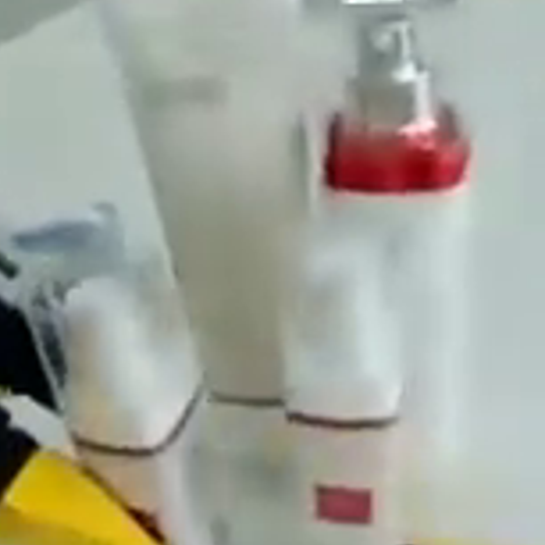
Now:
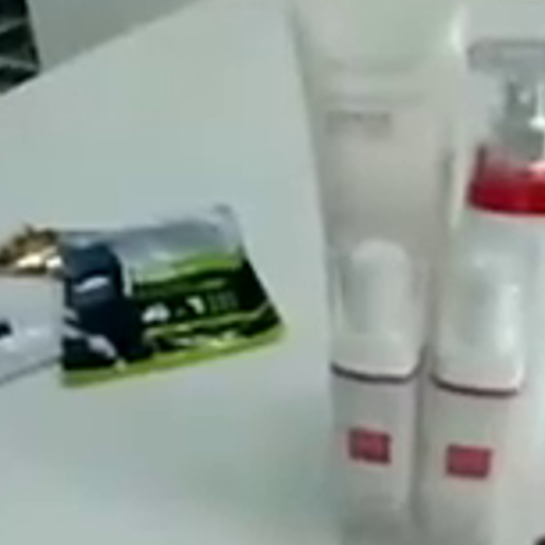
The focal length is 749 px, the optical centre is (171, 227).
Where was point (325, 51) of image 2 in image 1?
[135, 5]
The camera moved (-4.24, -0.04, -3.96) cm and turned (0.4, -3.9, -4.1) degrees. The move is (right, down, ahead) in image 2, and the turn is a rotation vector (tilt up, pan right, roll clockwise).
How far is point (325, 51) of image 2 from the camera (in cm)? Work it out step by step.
Same point in image 1: (135, 5)
Lens distortion: too large to triangulate
Estimated depth: about 23.6 cm
